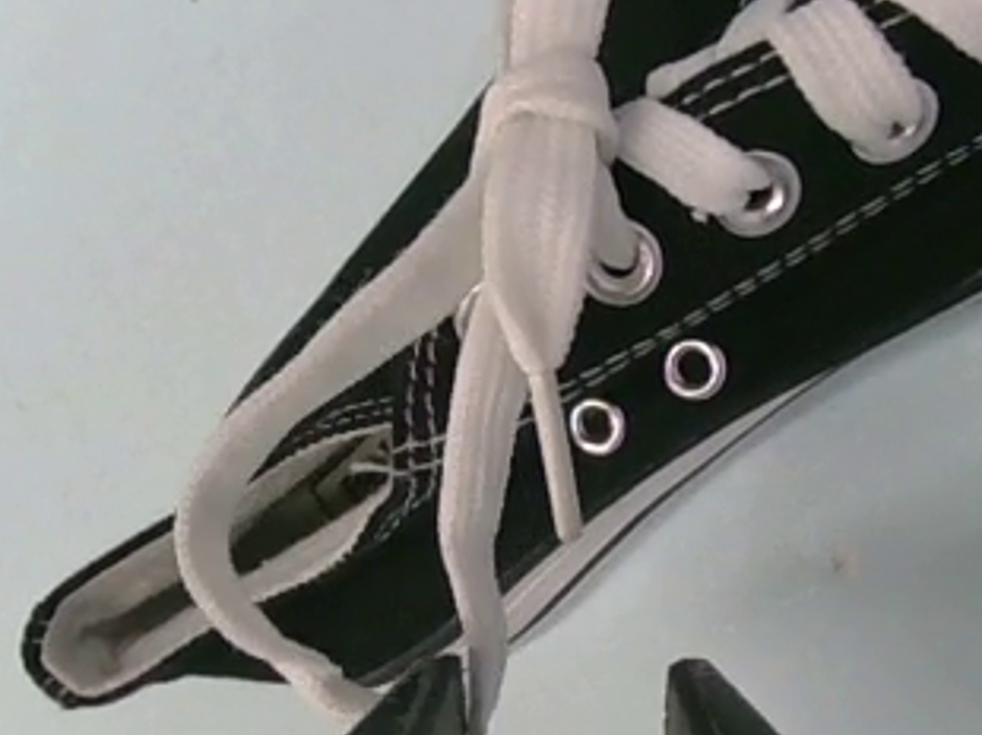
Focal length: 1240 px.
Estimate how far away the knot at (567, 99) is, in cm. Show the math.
Physical size ≈ 1.3 cm
Endpoints: (492, 86), (614, 108)
Size in the image = √((614 - 492)² + (108 - 86)²) = 124 px
Depth = focal length · physical size / size in the image = 1240 · 1.3 / 124 = 13.0 cm
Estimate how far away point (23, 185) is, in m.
0.286
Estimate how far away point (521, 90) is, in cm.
13.0
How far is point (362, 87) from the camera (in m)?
0.234
